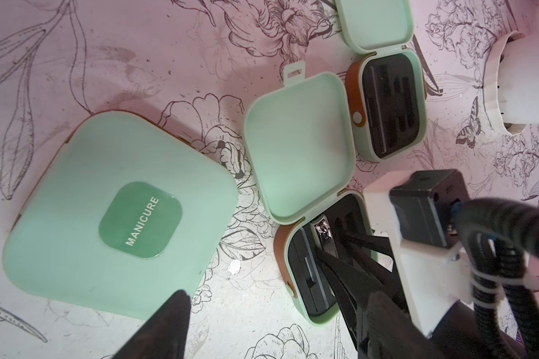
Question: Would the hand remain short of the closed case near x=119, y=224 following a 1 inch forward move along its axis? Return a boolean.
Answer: True

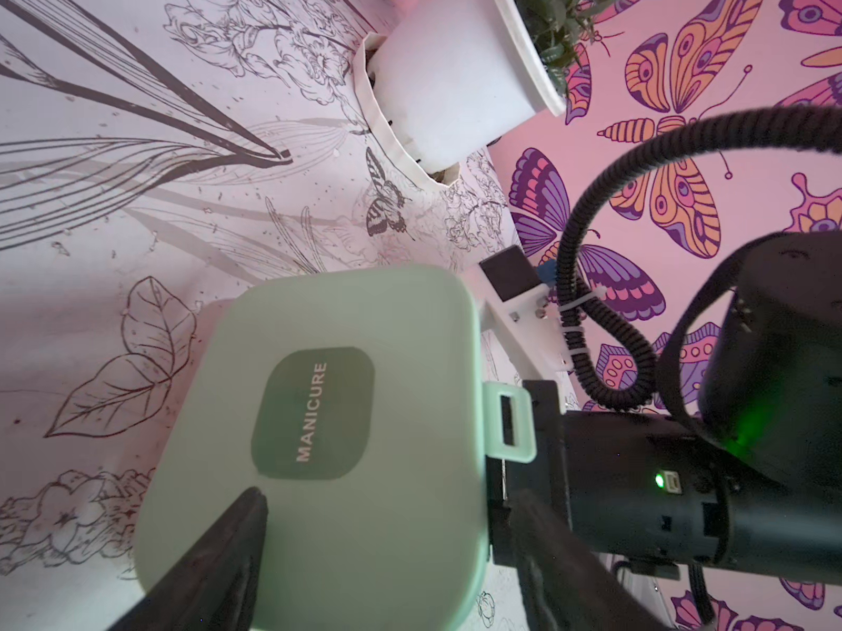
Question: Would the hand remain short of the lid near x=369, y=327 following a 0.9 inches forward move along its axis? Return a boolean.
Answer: True

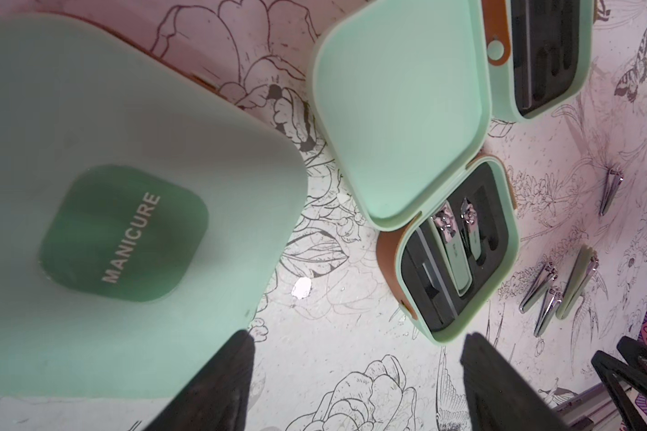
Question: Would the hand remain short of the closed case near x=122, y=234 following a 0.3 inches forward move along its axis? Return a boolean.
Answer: True

